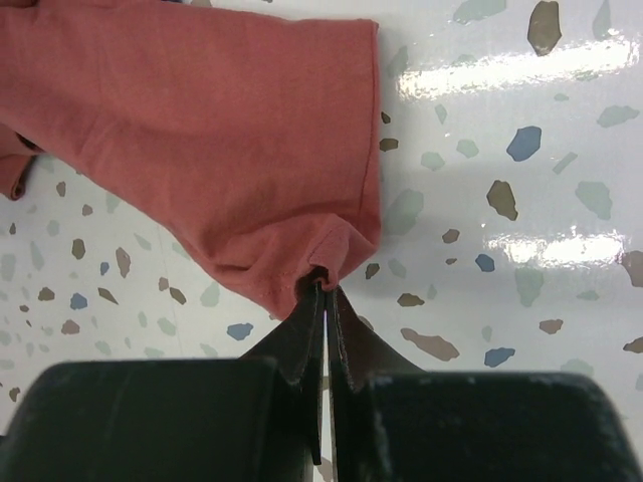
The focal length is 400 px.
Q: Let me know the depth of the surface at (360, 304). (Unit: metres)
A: 0.215 m
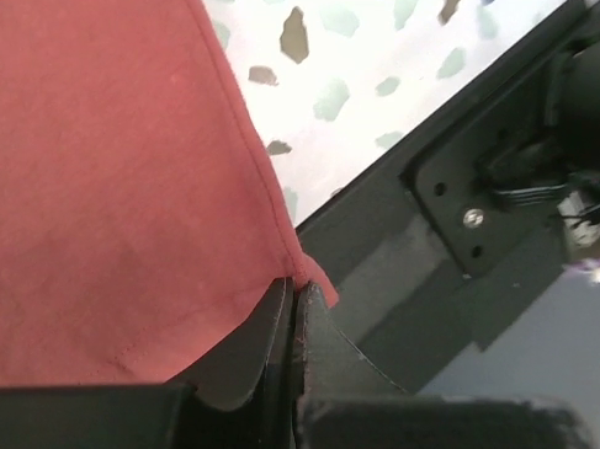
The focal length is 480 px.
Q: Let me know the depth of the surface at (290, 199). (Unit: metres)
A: 0.202 m
